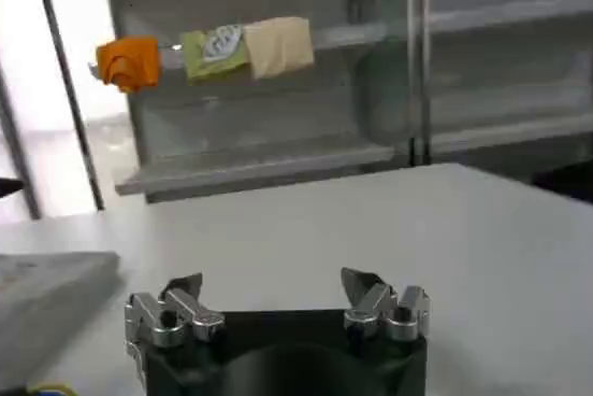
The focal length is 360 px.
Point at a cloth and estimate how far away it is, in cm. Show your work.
Pixel: (278, 36)
Opposite edges: (249, 53), (311, 38)
Span in pixels = sqrt((311 - 249)^2 + (53 - 38)^2) = 64 px
True span ≈ 18.7 cm
Depth = focal length * true span / span in pixels = 360 * 18.7 / 64 = 105.2 cm
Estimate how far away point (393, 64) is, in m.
1.074
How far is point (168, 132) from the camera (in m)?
1.477
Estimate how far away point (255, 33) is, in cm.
104.3
